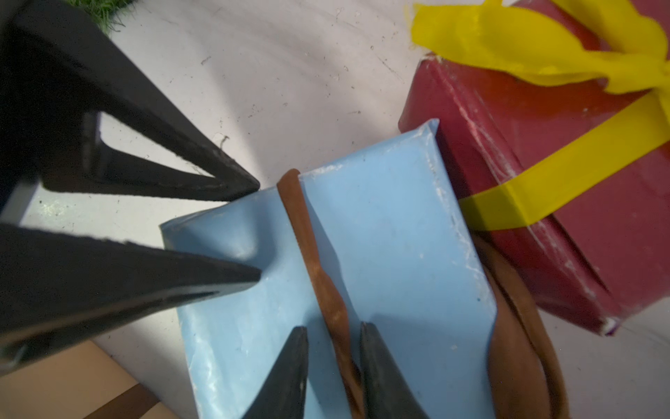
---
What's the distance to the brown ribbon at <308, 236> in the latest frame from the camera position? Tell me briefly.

That's 99 mm.

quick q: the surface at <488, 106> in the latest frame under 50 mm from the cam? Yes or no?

No.

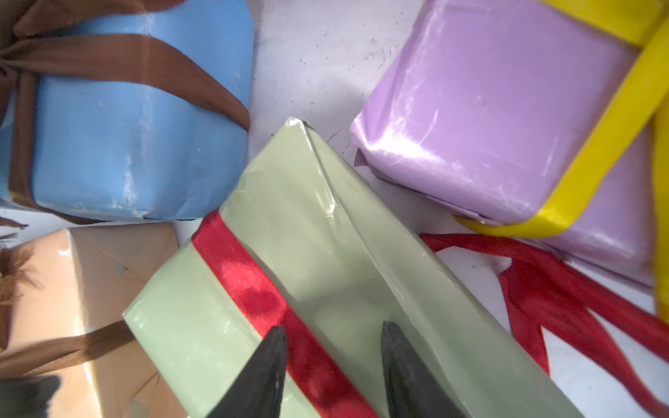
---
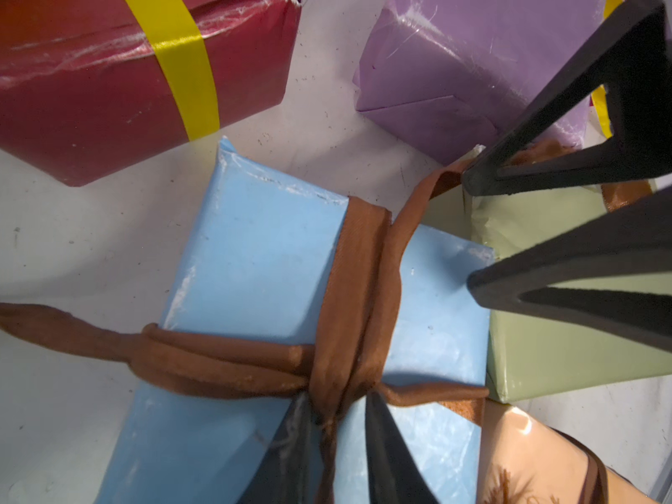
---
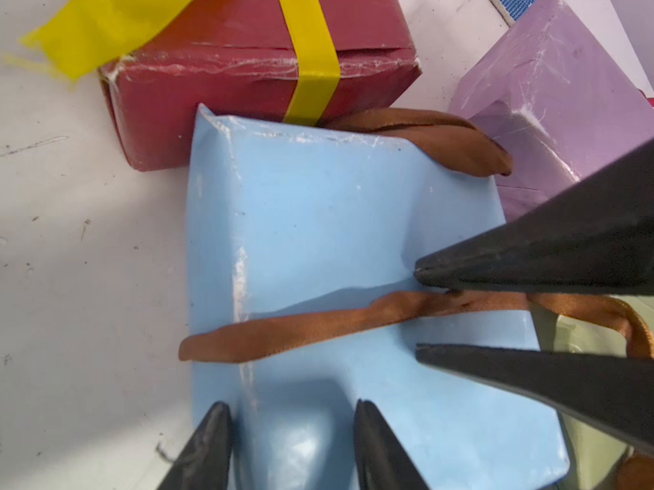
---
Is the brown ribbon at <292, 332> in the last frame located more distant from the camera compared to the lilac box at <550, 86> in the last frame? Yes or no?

No.

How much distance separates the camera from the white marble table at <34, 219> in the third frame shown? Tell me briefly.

It's 151 mm away.

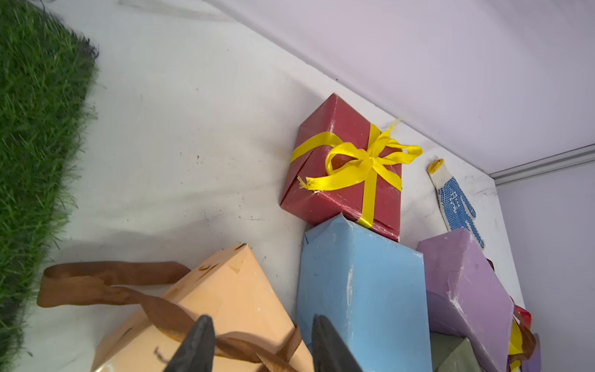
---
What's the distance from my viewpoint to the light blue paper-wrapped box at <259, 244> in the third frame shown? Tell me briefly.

Estimated at 102 mm.

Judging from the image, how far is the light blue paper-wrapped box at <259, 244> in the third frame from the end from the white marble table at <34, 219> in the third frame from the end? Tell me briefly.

Roughly 139 mm.

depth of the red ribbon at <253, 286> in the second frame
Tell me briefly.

About 102 mm from the camera.

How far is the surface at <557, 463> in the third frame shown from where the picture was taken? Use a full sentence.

The surface at <557, 463> in the third frame shown sits about 138 mm away.

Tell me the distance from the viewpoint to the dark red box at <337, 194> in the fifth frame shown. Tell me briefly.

Maybe 276 mm.

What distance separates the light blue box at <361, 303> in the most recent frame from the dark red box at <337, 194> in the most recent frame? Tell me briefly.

About 101 mm.

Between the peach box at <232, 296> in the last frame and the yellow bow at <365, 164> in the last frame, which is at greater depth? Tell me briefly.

Probably the yellow bow.

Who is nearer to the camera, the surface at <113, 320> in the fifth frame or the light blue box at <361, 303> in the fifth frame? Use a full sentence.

The surface at <113, 320> in the fifth frame is closer to the camera.

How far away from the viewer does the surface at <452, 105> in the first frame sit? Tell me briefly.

It's roughly 108 mm from the lens.

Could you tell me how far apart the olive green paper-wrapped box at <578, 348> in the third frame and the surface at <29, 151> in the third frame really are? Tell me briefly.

Around 275 mm.

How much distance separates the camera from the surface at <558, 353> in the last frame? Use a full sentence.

The camera is 650 mm from the surface at <558, 353> in the last frame.

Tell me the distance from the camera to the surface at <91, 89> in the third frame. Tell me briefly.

Looks like 108 mm.

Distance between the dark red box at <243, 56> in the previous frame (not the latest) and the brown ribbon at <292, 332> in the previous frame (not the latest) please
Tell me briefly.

My estimate is 90 mm.

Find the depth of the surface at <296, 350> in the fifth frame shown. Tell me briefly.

The depth is 212 mm.

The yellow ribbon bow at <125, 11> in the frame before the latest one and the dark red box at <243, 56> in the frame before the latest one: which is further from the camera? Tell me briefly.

The dark red box, it's more distant.

